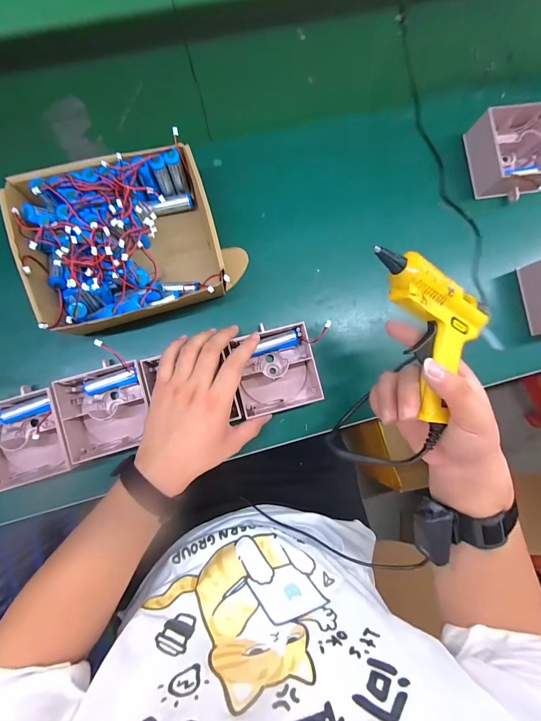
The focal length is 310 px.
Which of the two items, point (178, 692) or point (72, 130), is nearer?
point (178, 692)

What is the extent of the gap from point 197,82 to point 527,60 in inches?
20.90

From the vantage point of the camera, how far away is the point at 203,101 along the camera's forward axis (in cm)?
46.2

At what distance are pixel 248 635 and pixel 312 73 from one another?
0.740 metres

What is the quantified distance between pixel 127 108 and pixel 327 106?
0.287m

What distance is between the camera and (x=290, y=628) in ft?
1.040

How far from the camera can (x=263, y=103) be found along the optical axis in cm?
47.0

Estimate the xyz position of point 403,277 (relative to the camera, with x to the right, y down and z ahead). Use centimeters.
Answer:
(10.6, -6.6, 24.9)

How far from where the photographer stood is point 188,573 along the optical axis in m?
0.383

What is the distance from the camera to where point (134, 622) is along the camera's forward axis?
31.6 centimetres

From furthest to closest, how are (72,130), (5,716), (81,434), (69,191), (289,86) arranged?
(289,86)
(72,130)
(81,434)
(69,191)
(5,716)

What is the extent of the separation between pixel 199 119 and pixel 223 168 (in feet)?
0.313

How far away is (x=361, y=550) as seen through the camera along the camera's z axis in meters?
0.450

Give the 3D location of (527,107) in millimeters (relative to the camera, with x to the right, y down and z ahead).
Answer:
(362, -355, 441)

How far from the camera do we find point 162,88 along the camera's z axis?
0.455m

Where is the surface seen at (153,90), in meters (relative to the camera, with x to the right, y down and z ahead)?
(-0.173, -0.397, 0.452)

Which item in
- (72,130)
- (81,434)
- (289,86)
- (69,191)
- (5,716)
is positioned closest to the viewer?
(5,716)

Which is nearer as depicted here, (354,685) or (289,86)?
(354,685)

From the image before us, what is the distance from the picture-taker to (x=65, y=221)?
34.1cm

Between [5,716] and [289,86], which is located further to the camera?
[289,86]

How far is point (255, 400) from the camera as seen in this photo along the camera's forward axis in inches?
16.22

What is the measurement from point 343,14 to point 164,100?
0.997 ft

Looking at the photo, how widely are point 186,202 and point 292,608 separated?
0.510 m
